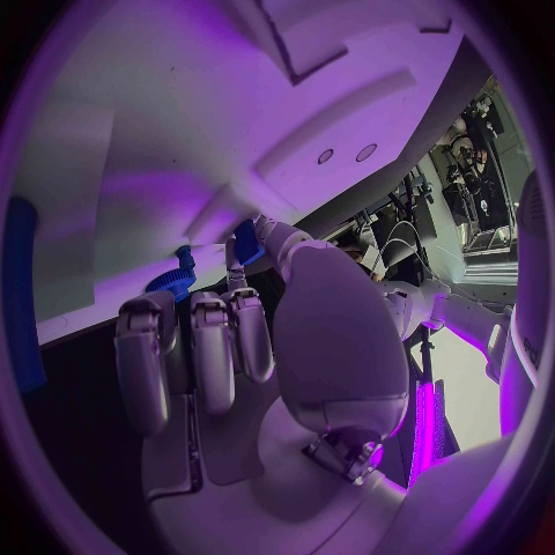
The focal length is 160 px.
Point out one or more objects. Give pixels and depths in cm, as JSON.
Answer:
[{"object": "gear", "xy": [175, 278], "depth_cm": 14.4}, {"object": "board", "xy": [175, 139], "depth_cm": 4.3}]

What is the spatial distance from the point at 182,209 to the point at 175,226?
0.58 inches

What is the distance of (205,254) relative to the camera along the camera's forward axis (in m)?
0.162

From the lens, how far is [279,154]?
0.078 metres

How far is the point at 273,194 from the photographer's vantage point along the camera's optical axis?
121 millimetres

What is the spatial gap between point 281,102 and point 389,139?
115 mm

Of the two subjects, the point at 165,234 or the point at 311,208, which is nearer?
the point at 165,234

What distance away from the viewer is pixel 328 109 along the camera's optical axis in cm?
6.2

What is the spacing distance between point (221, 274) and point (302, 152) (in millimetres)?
241

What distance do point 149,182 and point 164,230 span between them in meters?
0.041

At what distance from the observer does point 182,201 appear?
2.99 inches

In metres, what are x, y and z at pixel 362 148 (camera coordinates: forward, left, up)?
(0.097, -0.072, 0.083)

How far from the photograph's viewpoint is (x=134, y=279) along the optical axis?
4.28 inches

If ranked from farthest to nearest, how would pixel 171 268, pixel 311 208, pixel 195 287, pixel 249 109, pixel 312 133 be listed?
1. pixel 195 287
2. pixel 311 208
3. pixel 171 268
4. pixel 312 133
5. pixel 249 109

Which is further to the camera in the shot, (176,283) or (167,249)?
(176,283)

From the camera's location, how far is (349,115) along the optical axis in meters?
0.061

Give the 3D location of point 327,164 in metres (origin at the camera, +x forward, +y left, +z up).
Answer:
(0.102, -0.041, 0.068)

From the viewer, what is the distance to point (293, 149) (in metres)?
0.076
